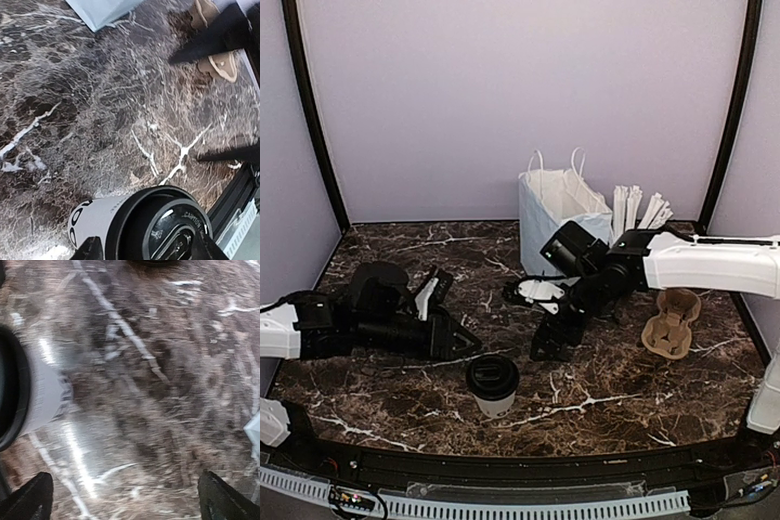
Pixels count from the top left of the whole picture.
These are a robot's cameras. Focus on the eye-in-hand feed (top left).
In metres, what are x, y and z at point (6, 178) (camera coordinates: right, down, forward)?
(-0.115, 0.046, 0.190)

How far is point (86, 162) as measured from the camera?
0.244 metres

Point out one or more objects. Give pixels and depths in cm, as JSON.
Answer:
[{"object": "cup", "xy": [135, 230], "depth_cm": 12.2}]

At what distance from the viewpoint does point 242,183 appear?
43.0 cm

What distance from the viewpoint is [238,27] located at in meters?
0.152

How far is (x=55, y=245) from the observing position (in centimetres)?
20.1

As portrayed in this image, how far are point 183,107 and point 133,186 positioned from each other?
0.161m

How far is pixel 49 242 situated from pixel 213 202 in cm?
27.2

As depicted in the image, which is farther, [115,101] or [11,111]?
[115,101]

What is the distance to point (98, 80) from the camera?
10.88 inches

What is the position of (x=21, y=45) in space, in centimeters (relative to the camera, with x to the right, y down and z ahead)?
(-12.2, -9.2, 22.3)

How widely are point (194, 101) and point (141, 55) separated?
0.126 meters

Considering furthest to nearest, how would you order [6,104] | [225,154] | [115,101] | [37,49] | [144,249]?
[115,101] > [37,49] > [6,104] > [225,154] > [144,249]

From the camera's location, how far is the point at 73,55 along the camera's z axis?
262 millimetres

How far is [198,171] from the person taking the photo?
1.154 feet

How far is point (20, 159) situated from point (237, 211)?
15.42 inches

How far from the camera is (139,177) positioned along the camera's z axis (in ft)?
0.921

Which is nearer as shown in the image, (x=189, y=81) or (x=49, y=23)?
(x=49, y=23)
